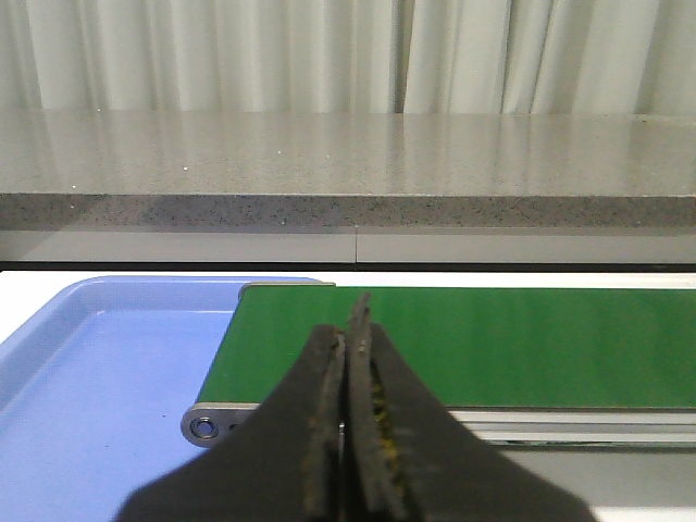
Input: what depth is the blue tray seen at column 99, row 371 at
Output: That's 44.2 cm.
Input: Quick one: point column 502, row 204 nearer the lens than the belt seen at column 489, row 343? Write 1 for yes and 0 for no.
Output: 0
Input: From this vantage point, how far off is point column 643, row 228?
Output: It's roughly 61.7 cm from the lens.
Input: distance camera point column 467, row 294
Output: I'd estimate 43.3 cm.
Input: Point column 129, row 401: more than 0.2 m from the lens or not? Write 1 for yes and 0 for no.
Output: 1
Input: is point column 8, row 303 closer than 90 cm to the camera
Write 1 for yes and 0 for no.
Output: 1
